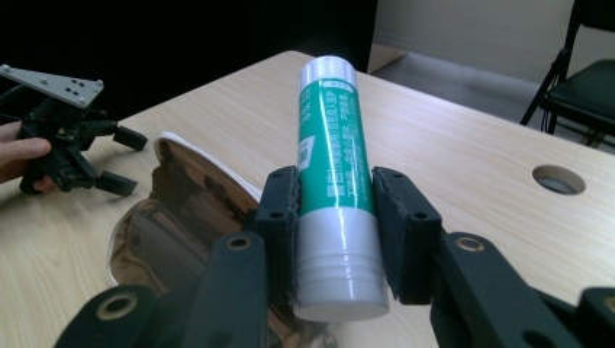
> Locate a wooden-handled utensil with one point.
Not in the image
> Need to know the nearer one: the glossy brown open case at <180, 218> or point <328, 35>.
The glossy brown open case at <180, 218>
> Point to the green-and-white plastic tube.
<334, 180>
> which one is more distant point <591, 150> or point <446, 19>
Point <446, 19>
